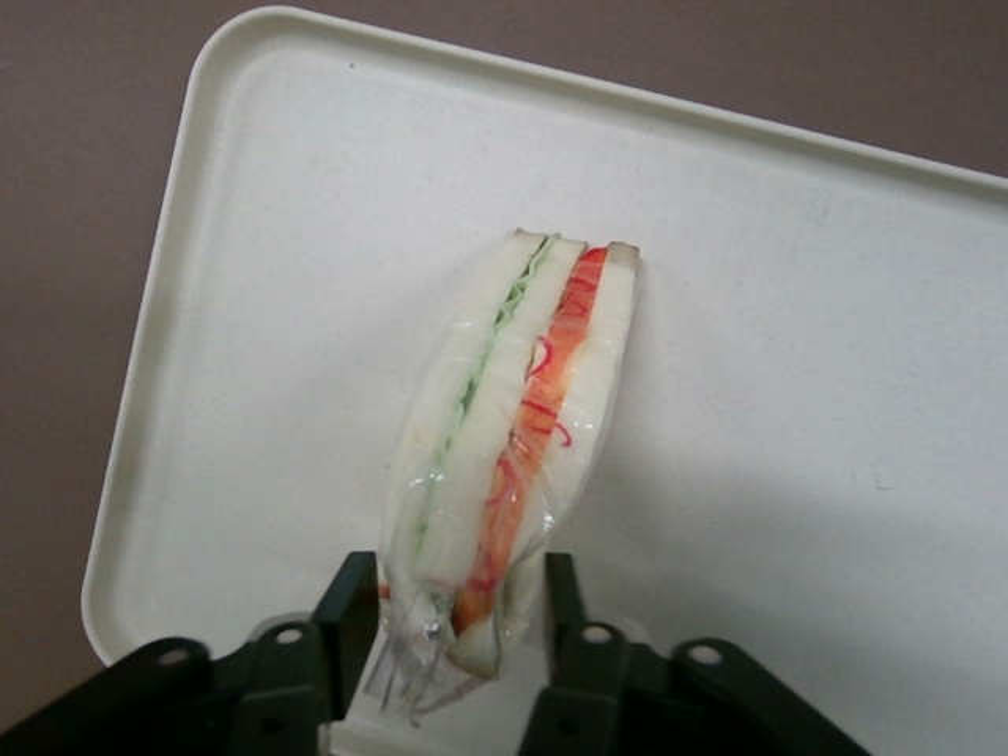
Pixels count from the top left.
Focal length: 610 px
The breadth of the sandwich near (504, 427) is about 46 mm.
